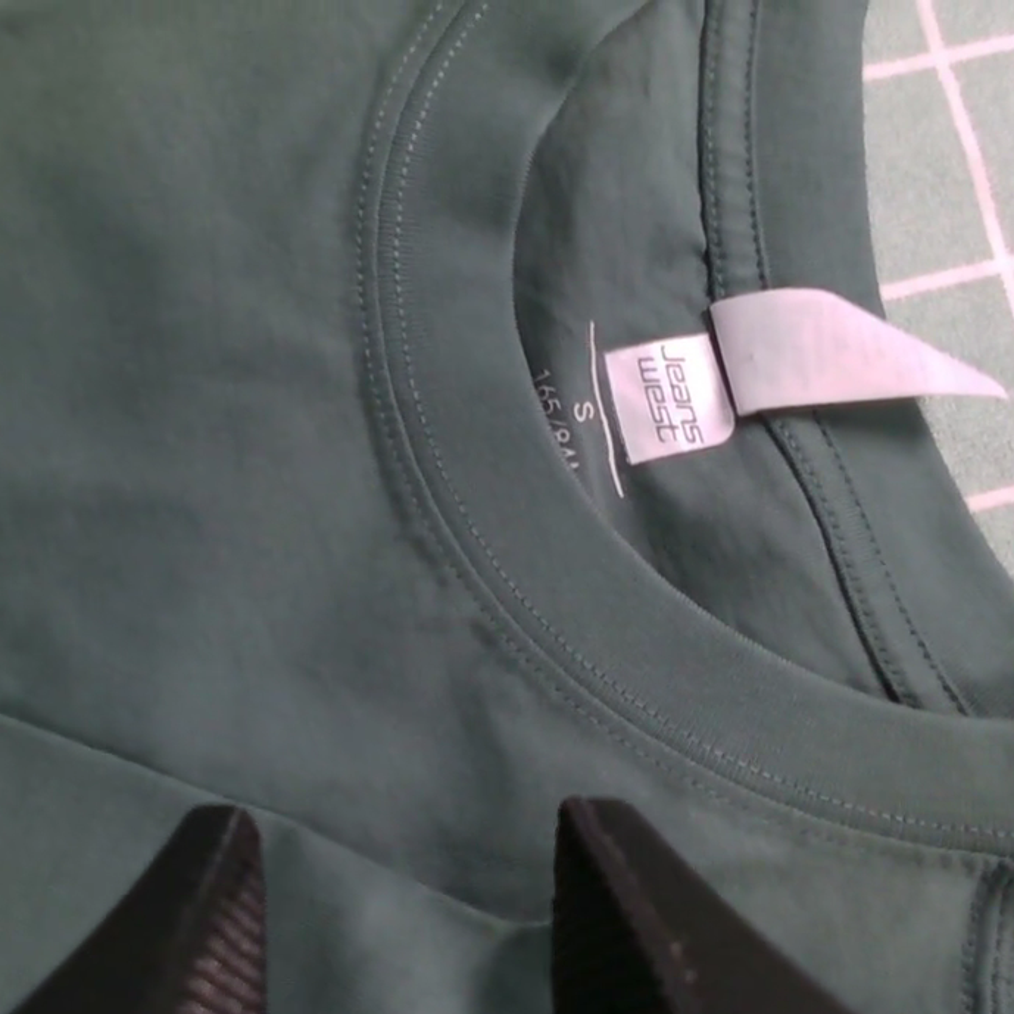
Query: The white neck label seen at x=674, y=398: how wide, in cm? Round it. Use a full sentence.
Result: For the white neck label seen at x=674, y=398, the width is 2 centimeters.
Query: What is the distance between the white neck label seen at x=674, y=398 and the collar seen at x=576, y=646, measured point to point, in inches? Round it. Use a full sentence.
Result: The distance from the white neck label seen at x=674, y=398 to the collar seen at x=576, y=646 is 2 inches.
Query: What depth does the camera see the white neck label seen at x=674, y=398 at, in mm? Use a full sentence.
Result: The white neck label seen at x=674, y=398 appears at a camera distance of 233 millimeters.
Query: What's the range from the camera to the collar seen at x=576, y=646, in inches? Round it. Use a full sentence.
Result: The collar seen at x=576, y=646 sits 9 inches from the camera.
